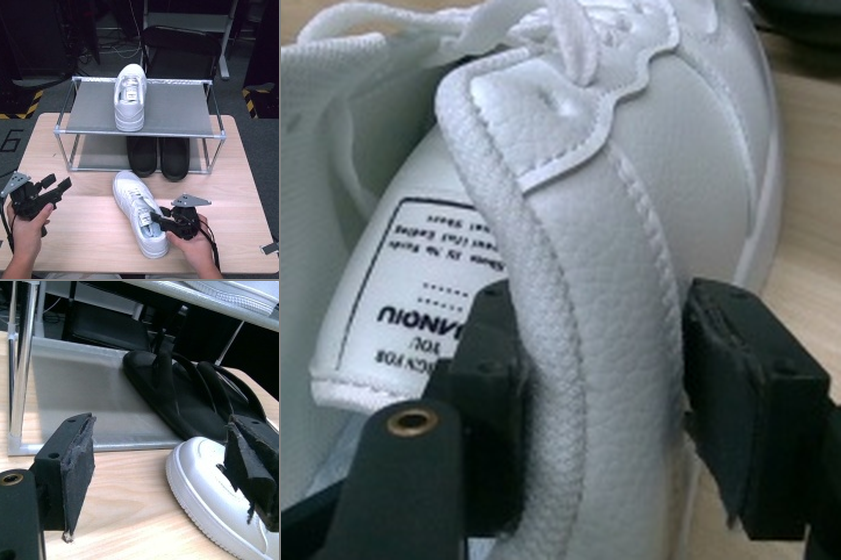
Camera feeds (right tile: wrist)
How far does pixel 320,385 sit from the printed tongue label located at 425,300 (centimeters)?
Around 2.6 centimeters.

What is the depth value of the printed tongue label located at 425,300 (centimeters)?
It's roughly 11.4 centimeters from the lens.

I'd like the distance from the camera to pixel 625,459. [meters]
Approximately 0.083 meters.

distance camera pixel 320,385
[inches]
4.4 inches or so.

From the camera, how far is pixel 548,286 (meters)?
Roughly 0.085 meters.

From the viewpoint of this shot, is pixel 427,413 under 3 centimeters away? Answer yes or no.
No

